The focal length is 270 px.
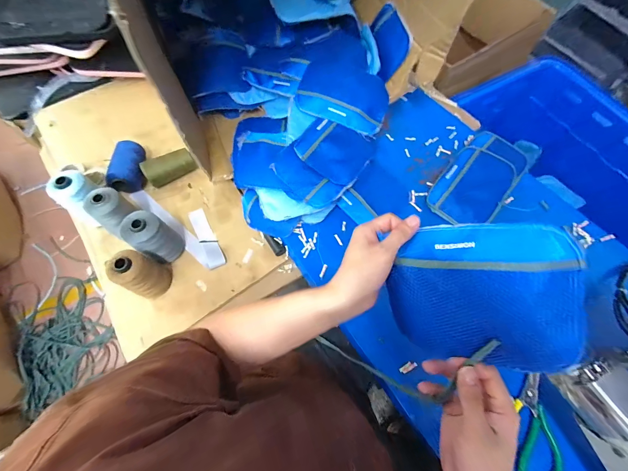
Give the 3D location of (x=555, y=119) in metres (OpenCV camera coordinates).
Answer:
(0.991, -0.475, 1.126)

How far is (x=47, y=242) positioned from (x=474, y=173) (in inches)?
71.77

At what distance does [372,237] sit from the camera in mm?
326

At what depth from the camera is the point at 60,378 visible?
1100mm

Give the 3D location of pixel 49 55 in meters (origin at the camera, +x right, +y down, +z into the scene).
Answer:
(-0.704, -0.477, 0.728)

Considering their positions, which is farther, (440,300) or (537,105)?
(537,105)

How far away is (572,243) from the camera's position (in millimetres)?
244

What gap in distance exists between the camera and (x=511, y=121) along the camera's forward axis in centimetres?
132.4

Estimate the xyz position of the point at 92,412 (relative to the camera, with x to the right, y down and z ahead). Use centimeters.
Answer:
(-13.6, 10.8, 16.7)

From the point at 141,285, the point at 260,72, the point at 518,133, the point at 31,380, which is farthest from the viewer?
the point at 518,133

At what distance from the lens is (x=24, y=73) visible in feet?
2.490

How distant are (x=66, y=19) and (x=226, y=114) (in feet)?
1.498

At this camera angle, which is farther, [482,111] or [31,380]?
[482,111]

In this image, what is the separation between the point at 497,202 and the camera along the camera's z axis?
23.29 inches

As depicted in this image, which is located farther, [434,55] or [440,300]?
[434,55]

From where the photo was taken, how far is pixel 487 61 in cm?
144.4

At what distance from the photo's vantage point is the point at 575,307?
24.4 centimetres

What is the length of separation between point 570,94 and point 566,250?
4.004ft

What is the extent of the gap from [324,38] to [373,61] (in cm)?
14.3

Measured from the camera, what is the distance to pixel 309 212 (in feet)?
1.831

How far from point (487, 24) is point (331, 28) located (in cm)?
95.8

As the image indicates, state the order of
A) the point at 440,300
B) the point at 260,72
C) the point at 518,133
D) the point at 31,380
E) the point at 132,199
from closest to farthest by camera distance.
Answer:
the point at 440,300 < the point at 132,199 < the point at 260,72 < the point at 31,380 < the point at 518,133

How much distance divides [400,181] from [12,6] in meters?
1.037
